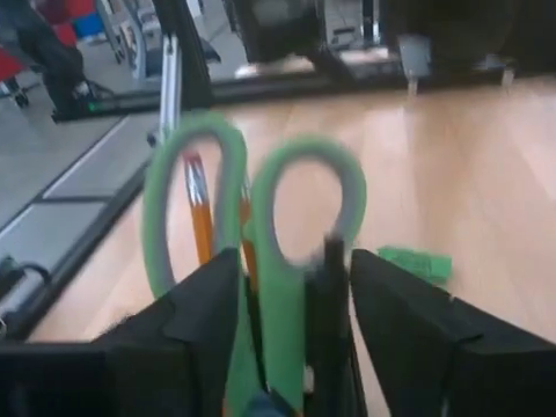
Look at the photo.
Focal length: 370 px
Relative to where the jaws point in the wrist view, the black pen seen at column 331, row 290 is 0.2 inches down.
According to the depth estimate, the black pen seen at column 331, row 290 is 4.4 inches from the camera.
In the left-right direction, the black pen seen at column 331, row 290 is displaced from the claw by 0.3 inches to the right.
